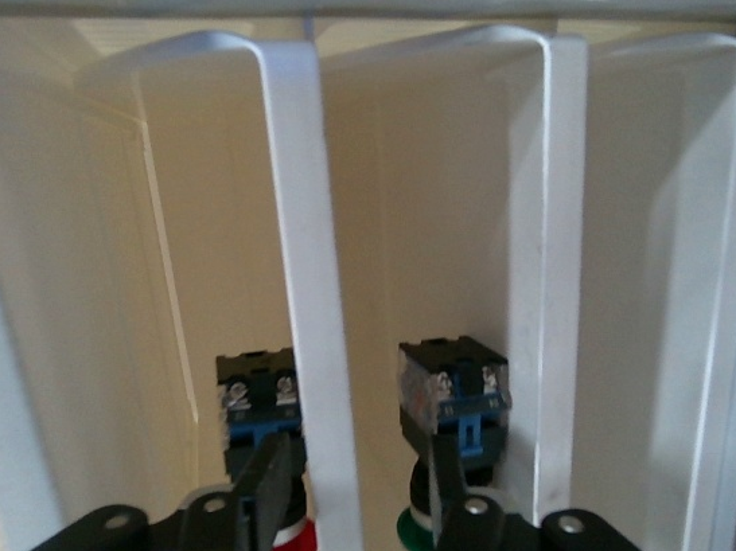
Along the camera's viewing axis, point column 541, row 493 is 156 mm out.
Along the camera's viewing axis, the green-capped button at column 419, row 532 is 194 mm out.
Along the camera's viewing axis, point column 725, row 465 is 178 mm out.
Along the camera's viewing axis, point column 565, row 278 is 140 mm out.
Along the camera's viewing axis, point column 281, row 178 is 109 mm out.
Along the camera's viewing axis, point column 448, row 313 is 213 mm out.
